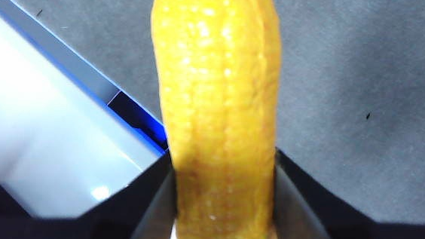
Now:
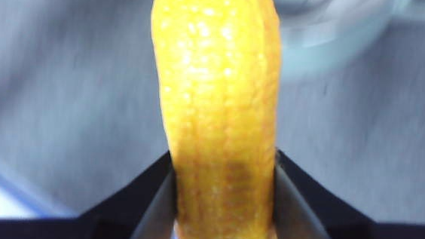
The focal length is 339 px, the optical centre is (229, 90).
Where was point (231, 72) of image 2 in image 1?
moved
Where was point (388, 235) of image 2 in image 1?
on the gripper
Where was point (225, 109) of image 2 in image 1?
moved
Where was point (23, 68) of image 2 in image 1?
out of view
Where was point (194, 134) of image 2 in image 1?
moved
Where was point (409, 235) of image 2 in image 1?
on the gripper
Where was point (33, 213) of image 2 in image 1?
[13, 30]
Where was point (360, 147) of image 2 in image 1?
[381, 14]
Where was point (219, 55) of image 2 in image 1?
moved
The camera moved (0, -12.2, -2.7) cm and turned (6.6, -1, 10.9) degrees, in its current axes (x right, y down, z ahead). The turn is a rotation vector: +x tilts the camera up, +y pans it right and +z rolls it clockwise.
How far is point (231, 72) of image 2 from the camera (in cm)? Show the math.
Match in image 1: it moved, so can't triangulate
Depth by eye ≈ 9.4 cm
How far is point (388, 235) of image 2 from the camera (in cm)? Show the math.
Match in image 1: it moves with the camera, so can't triangulate
Depth by eye ≈ 5.7 cm
